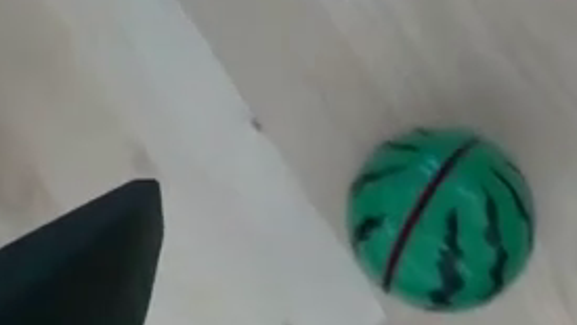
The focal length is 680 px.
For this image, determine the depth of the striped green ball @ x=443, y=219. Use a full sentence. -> The striped green ball @ x=443, y=219 sits 0.198 meters from the camera.
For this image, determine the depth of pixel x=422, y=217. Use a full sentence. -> Pixel x=422, y=217 sits 0.199 meters from the camera.
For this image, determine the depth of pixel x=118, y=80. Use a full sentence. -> Pixel x=118, y=80 sits 0.269 meters from the camera.
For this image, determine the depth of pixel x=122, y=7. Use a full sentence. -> Pixel x=122, y=7 sits 0.263 meters from the camera.
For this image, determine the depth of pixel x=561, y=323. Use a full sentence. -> Pixel x=561, y=323 sits 0.254 meters from the camera.
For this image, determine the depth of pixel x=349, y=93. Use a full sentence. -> Pixel x=349, y=93 sits 0.252 meters from the camera.
